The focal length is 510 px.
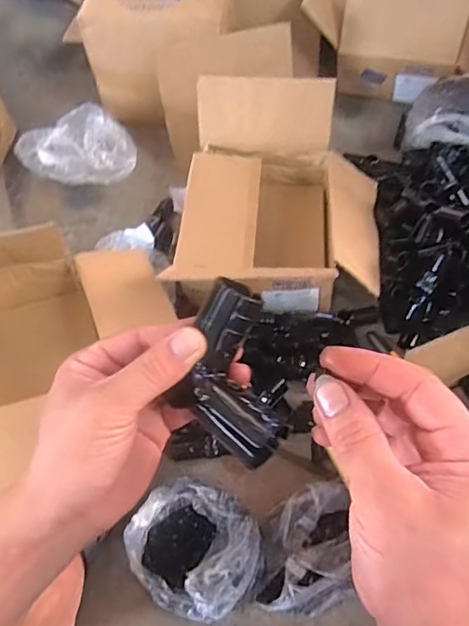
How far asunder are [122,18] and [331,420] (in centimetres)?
110.4

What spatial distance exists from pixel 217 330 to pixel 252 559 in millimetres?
528

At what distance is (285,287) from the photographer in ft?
2.838

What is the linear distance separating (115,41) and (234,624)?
114.3 centimetres

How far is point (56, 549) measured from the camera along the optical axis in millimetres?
284

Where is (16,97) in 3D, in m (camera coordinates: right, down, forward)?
(-0.635, -0.627, 1.481)

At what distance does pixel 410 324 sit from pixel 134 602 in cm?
64.4

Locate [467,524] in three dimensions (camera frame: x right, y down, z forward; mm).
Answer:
(99, 90, 216)

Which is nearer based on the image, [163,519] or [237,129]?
[163,519]

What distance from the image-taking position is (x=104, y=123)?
45.00 inches

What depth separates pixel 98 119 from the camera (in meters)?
1.142

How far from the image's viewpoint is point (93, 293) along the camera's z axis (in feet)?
2.842

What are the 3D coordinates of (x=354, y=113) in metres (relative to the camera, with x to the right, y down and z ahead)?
(0.312, -0.517, 1.326)

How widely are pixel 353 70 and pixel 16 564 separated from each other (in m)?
1.354

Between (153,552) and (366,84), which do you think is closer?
(153,552)

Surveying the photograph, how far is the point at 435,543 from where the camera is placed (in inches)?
8.46

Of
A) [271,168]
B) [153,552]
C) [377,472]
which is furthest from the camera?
[271,168]

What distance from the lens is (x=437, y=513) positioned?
0.710 ft

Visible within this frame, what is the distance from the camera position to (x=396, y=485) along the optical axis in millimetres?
223

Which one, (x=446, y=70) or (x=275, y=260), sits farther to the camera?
(x=446, y=70)

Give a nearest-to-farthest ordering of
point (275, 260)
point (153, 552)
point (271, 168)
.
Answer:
point (153, 552) → point (275, 260) → point (271, 168)

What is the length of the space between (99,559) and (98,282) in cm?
44.3

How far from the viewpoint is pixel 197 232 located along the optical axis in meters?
0.927
